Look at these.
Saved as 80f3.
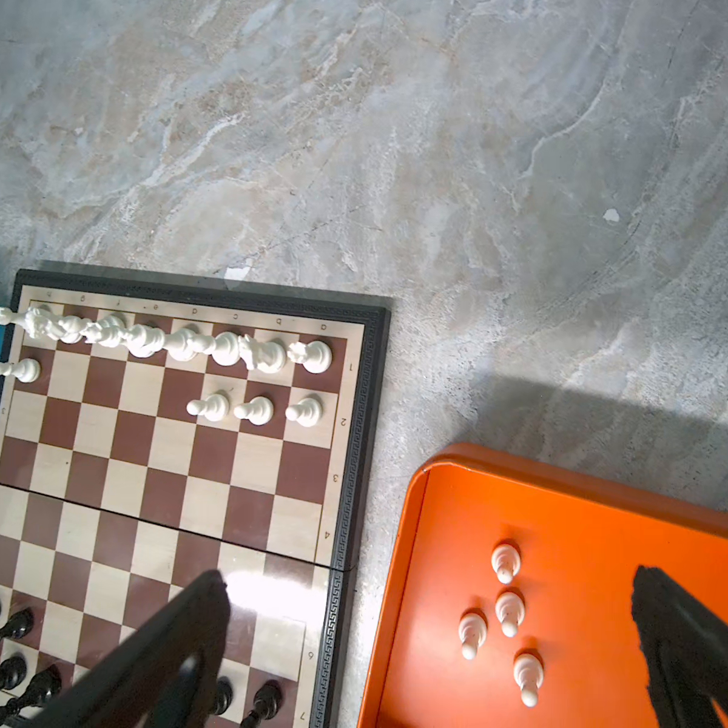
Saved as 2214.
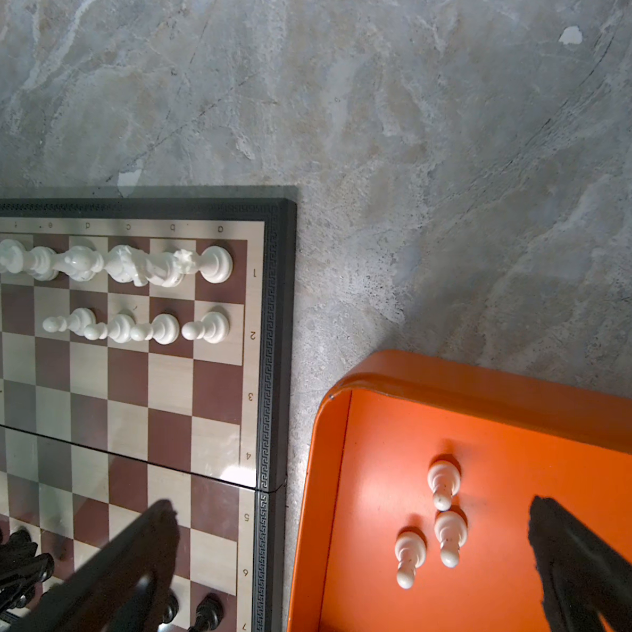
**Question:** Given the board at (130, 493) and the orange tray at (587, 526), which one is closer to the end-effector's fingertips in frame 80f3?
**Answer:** The orange tray

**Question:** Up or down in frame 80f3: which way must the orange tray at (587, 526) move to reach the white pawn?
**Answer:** Up

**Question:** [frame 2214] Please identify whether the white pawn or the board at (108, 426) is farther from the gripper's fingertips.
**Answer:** The board

